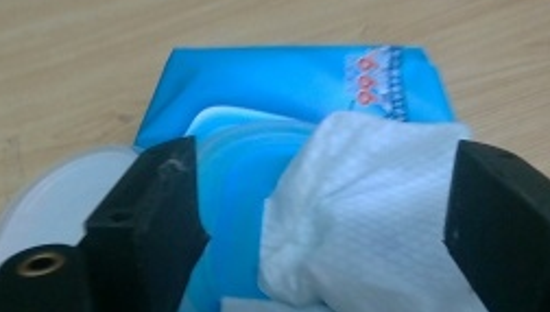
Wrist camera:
Q1. State how much farther from the camera pixel [134, 31] is than pixel [249, 282]. [m] Tell me briefly.
A1. Roughly 0.193 m farther from the camera.

Q2. I'd like the distance from the camera to the white tissue @ [365, 225]. [m] Tell me briefly.
A2. 0.139 m from the camera.

Q3. Let me know how far beyond pixel [282, 77] pixel [68, 33] sits along the viewing direction. [m] Tell me briefly.
A3. Roughly 0.135 m.

Q4. Do you think pixel [284, 221] or pixel [53, 228] is closer to the camera? Tell me briefly.
A4. Pixel [284, 221] is closer.

Q5. What depth does the camera see pixel [315, 14] at, in m? Tell me briefly.
A5. Close to 0.327 m.

